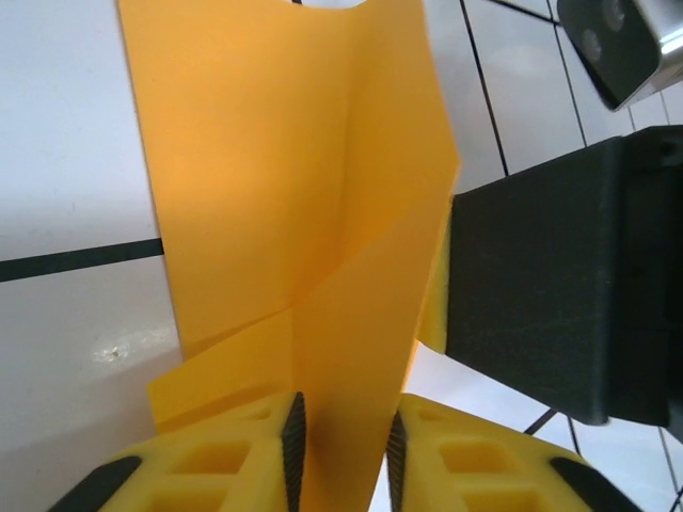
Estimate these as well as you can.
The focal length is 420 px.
Camera-to-paper at column 288, row 192 range (millimeters)? Leave out the unit. -> 121
If you measured from the camera, would the point at column 541, row 31 or the point at column 510, row 129 be closer? -> point at column 510, row 129
distance the point at column 431, row 412 and the paper at column 288, row 192
In millimeters, please. Leave out the unit. -> 71
